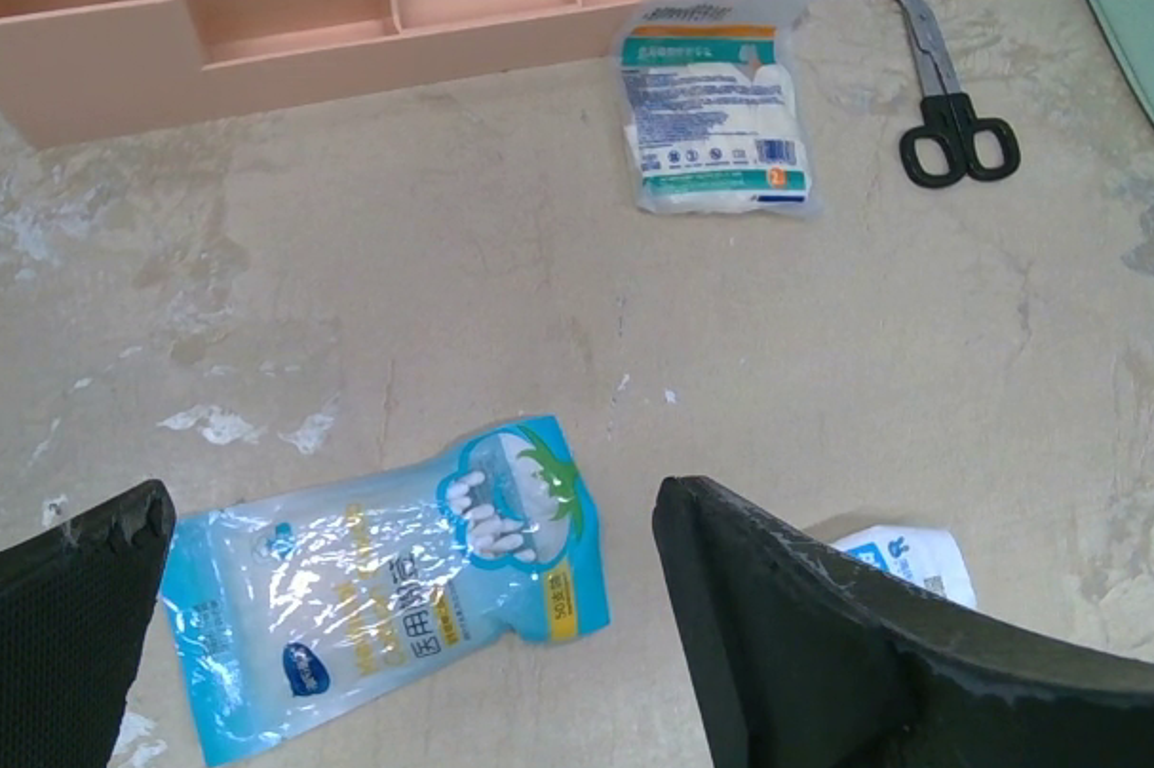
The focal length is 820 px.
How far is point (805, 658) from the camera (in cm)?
9.9
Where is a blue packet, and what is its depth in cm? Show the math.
Pixel: (339, 584)
Edges: (177, 648), (597, 526)
Apparent span = √((597 − 177)² + (648 − 526)²) = 437 px
Physical span ≈ 17.2 cm
Distance from the camera = focal length × physical span / apparent span = 820 × 17.2 / 437 = 32.3 cm
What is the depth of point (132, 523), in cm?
13.0
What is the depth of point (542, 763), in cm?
32.9
